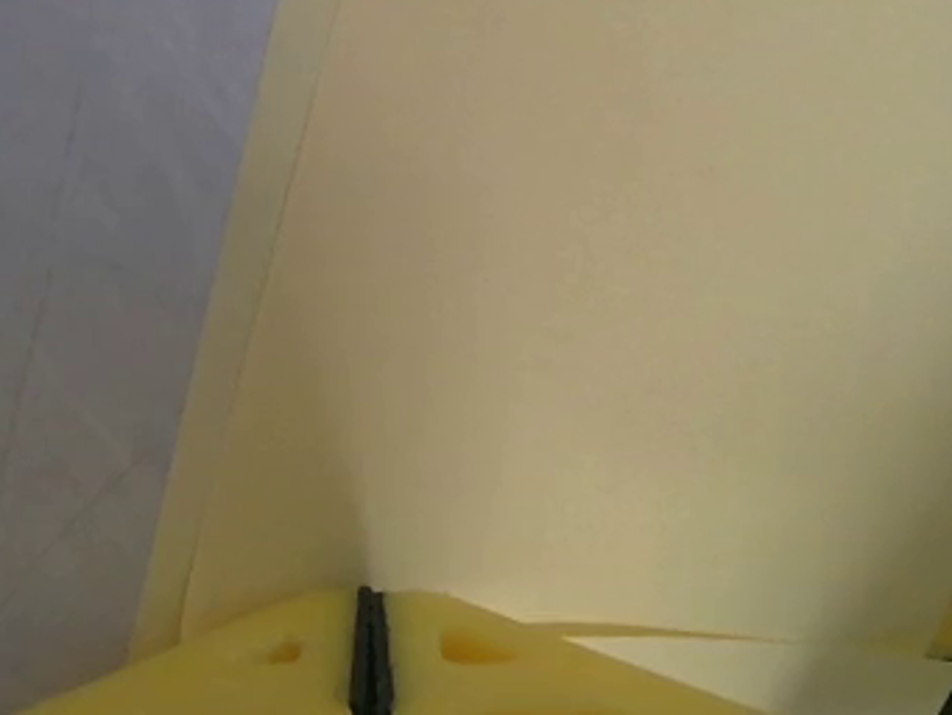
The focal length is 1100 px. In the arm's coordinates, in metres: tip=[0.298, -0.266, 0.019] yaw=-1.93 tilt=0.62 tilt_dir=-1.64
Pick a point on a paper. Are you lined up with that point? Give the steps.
Paper: pixel (741, 118)
Spot straight below the gripper: (356, 634)
Offset right in the image ≈ 0.042 m
Offset up in the image ≈ 0.041 m
Image right, in the arm's axes = (cos(yaw), sin(yaw)) = (cos(-1.93), sin(-1.93)) = (-0.352, -0.936)
Image up, in the arm's axes = (-sin(yaw), cos(yaw)) = (0.936, -0.352)
Move = offset right × image right + offset up × image up = 0.042 × (-0.352, -0.936) + 0.041 × (0.936, -0.352) = (0.024, -0.054) m
Target = tip + move = (0.298, -0.266) + (0.024, -0.054) = (0.322, -0.320) m
Distance to move = √(0.024² + (-0.054)²) = 0.059 m
Lined up (within 0.02 m)? 0.059 ≥ 0.02, so no
